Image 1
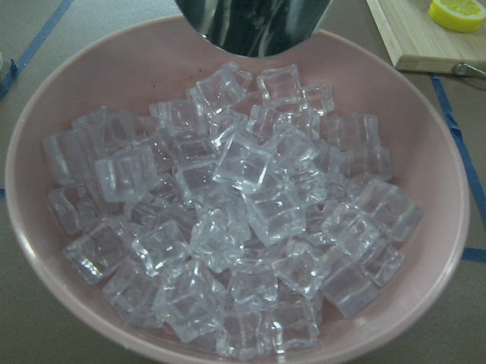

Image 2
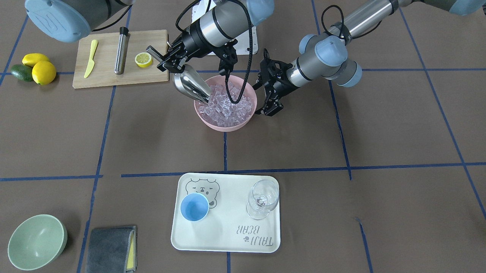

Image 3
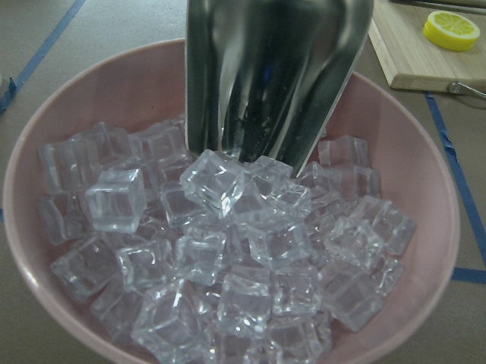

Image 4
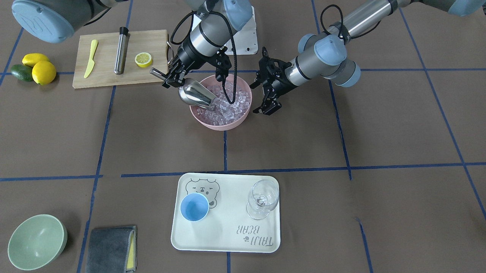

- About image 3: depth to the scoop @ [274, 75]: 8.2 inches
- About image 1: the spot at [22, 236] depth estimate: 5.0 inches
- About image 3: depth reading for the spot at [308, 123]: 8.6 inches
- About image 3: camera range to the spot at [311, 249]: 7.3 inches
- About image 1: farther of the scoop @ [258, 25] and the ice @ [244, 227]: the ice
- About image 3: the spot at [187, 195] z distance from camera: 7.6 inches
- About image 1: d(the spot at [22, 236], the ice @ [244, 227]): 3.9 inches
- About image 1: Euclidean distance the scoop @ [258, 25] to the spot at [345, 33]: 11.5 inches
